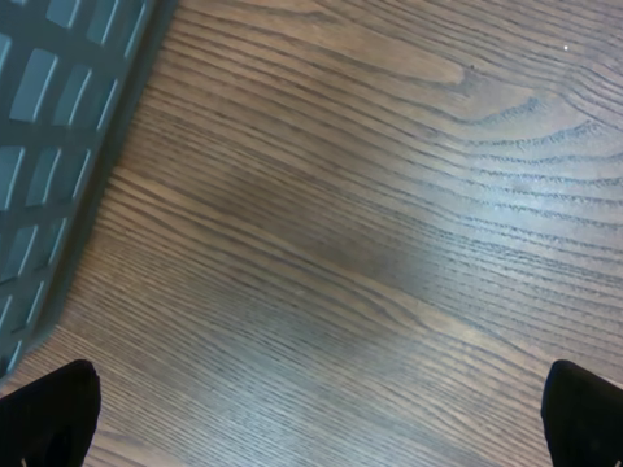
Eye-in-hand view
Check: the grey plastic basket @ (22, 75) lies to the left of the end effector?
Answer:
yep
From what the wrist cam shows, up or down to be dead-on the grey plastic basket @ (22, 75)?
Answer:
up
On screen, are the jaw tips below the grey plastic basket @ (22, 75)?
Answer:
yep
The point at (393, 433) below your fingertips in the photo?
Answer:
yep
